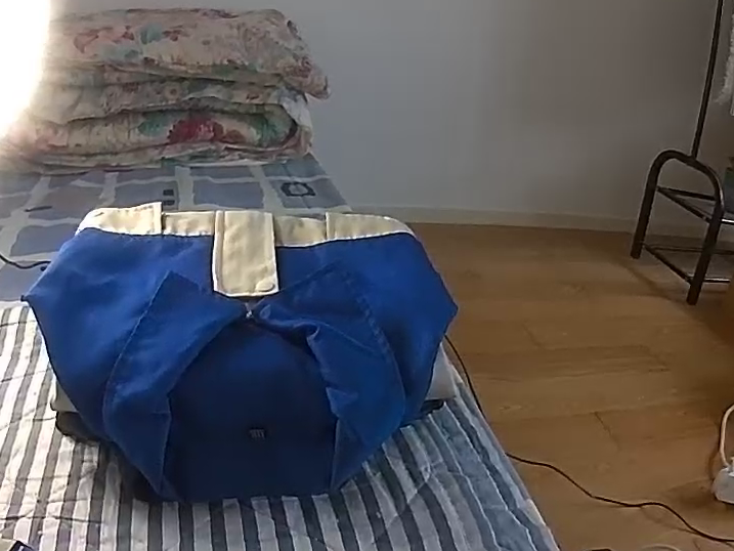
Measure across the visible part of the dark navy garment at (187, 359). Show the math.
Physical span ≈ 30.3 cm
Opposite edges: (49, 353), (431, 372)
Apparent span = √((431 − 49)² + (372 − 353)²) = 382 px
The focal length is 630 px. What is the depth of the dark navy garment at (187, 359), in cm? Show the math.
Depth = focal length × physical span / apparent span = 630 × 30.3 / 382 = 50.0 cm
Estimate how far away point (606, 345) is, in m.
1.279
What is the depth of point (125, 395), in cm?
43.9
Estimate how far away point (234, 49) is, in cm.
113.2
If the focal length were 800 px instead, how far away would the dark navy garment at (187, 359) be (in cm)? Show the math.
Depth = focal length × physical span / apparent span = 800 × 30.3 / 382 = 63.5 cm
